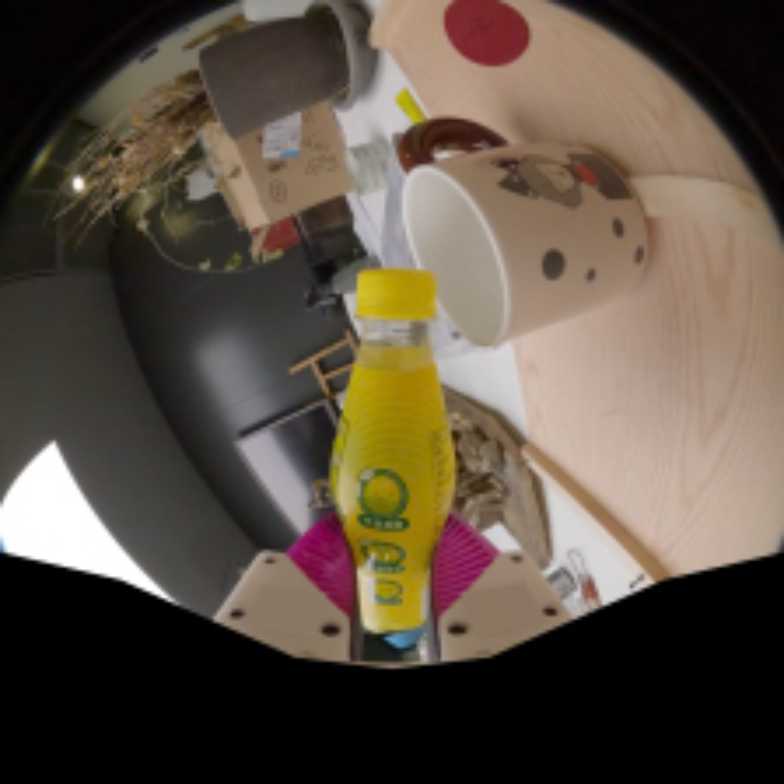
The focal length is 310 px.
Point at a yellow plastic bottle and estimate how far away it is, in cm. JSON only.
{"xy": [393, 456], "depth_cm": 10.3}
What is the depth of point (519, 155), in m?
0.084
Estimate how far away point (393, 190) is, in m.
0.358
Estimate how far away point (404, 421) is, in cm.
10.4
